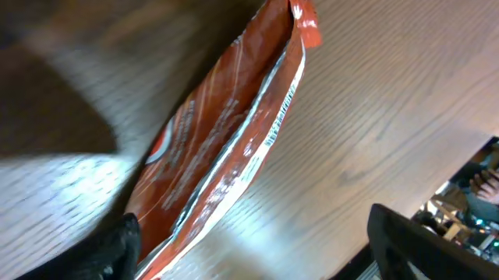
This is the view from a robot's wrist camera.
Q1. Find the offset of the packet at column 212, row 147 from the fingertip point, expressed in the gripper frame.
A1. 1.5 centimetres left, 2.2 centimetres up and 2.7 centimetres forward.

